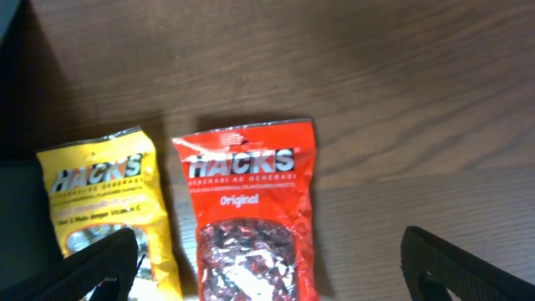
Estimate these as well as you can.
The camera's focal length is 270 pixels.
Left or right: which way must the jaws travel to line up with the red packet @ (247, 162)? Answer in JSON.

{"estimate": "left"}

Work out how far the gripper fingertips are from the yellow bag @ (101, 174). [centimetres] Answer in JSON.

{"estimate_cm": 20.0}

How far forward until the jaws are level with the red packet, in centimetres? Answer in JSON.

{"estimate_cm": 12.2}

